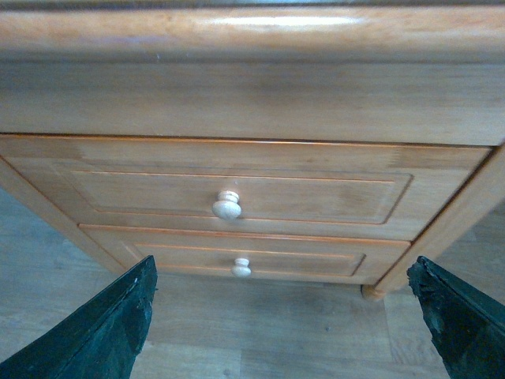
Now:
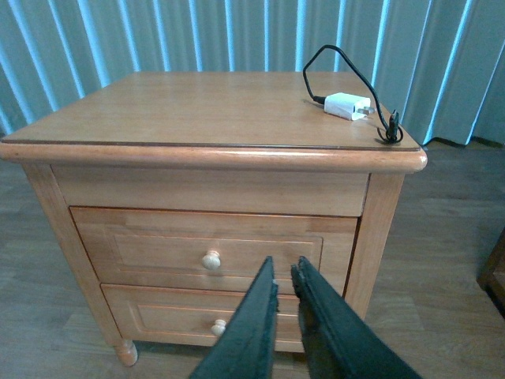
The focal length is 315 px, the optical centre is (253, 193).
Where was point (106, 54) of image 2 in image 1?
out of view
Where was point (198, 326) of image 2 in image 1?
[214, 262]
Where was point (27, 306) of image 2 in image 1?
[18, 219]
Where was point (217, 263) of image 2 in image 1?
[235, 211]
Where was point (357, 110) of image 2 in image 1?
out of view
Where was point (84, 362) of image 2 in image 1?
[92, 281]
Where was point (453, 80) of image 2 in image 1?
out of view
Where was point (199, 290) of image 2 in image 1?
[211, 231]
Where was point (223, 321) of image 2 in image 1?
[246, 260]
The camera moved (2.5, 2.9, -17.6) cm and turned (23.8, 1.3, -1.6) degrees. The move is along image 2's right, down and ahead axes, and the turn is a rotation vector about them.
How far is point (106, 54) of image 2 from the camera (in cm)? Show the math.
Same point in image 1: out of view, so can't triangulate
Estimated depth ~ 131.7 cm
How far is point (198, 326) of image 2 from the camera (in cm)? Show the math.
Same point in image 1: (214, 262)
Lens distortion: small
Corrected for the turn = (214, 262) rotated by (-23.8, -1.3, 1.6) degrees = (193, 422)
Disparity in y = 422 - 326 = 96 px
Pixels from centre = 422 - 193 = 229 px
Depth = (focal length * move down - pixels from centre * move ahead) / disparity = (315 * 2.9 - 229 * (-17.6)) / 96 = (913.5 - (-4030.4)) / 96 = 4943.9 / 96 = 51.5 cm
